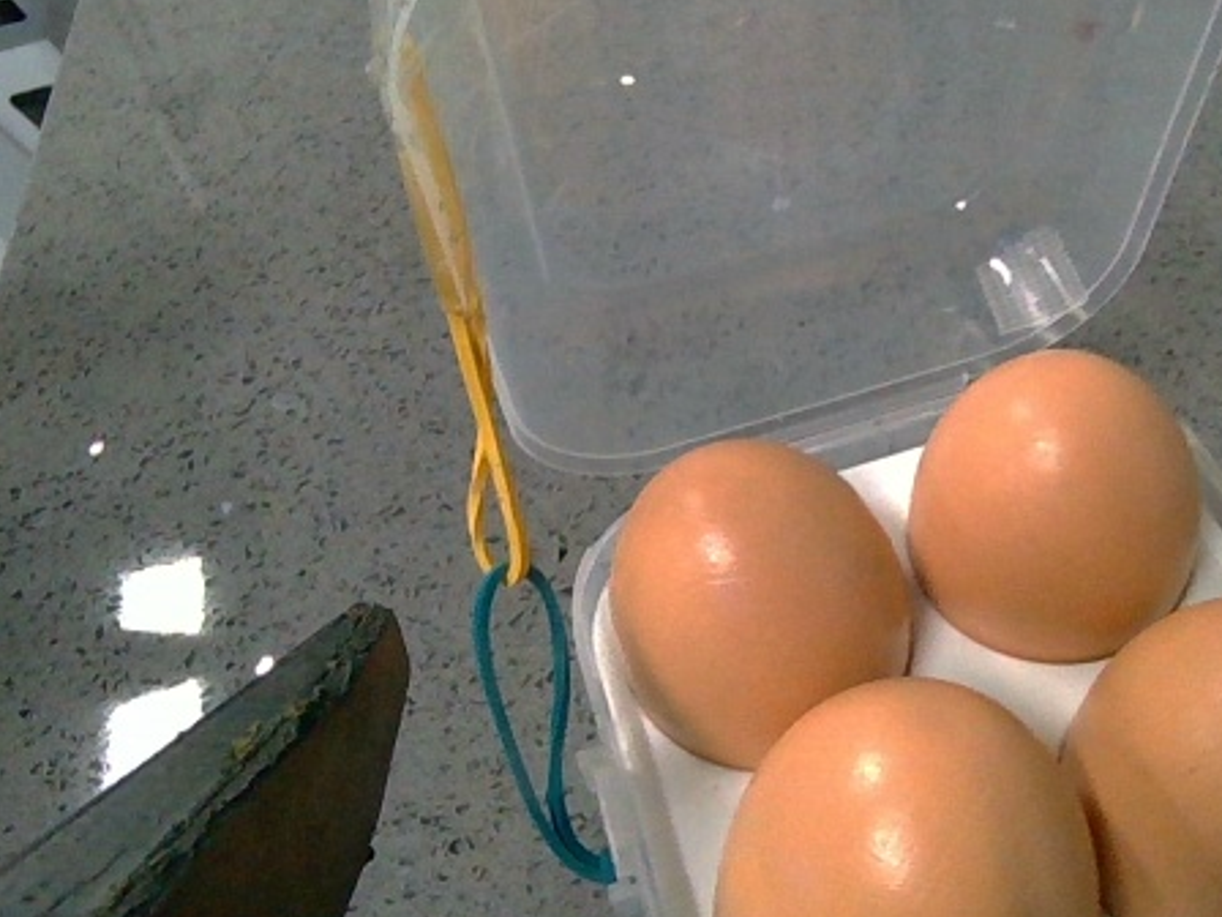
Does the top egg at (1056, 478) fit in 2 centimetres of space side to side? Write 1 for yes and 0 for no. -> 0
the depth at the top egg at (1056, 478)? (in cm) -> 14.5
